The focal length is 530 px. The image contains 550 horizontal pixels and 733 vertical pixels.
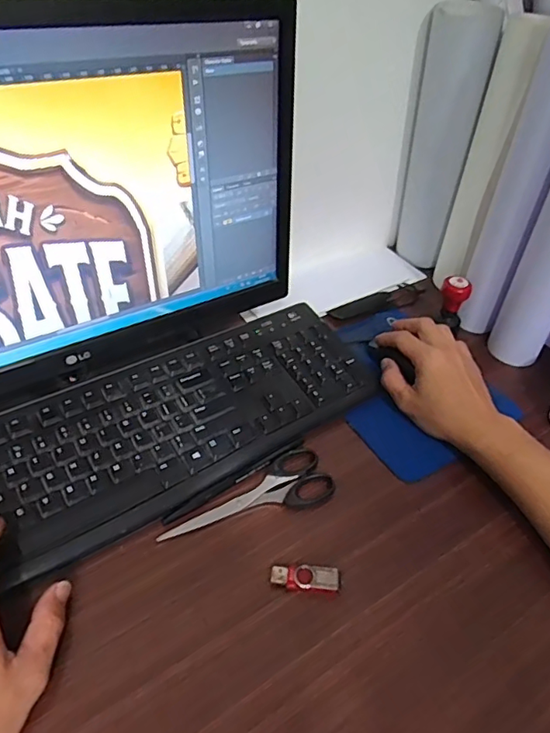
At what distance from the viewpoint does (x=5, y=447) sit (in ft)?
1.534

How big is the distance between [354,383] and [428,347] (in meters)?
0.086

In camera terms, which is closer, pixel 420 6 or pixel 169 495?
pixel 169 495

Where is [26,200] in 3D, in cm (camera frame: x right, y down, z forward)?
(-17.2, -11.6, 38.0)

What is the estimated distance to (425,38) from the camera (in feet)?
1.932

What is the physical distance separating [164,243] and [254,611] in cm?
30.2

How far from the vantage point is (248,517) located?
456 millimetres

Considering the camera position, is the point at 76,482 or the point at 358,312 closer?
the point at 76,482

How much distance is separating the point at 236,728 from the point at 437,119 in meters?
0.644

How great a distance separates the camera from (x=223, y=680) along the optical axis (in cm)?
37.5

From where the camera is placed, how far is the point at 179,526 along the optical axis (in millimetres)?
449

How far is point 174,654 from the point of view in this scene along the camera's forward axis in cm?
38.9

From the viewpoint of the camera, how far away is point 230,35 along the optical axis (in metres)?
0.389

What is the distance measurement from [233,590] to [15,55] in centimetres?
39.1

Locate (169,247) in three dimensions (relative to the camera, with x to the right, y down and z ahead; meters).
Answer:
(-0.090, -0.102, 0.461)

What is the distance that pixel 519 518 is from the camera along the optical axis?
1.504ft

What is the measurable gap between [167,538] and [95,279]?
218 millimetres

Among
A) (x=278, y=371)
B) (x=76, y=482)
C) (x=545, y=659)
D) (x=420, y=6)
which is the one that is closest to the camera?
(x=545, y=659)

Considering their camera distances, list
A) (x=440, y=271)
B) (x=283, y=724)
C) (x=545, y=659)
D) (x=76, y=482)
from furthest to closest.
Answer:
(x=440, y=271), (x=76, y=482), (x=545, y=659), (x=283, y=724)

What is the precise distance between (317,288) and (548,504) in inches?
21.87

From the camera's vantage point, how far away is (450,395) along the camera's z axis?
50.9cm

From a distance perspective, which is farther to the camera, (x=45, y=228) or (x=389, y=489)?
(x=389, y=489)

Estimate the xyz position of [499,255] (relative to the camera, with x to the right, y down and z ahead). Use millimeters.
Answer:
(262, -129, 599)
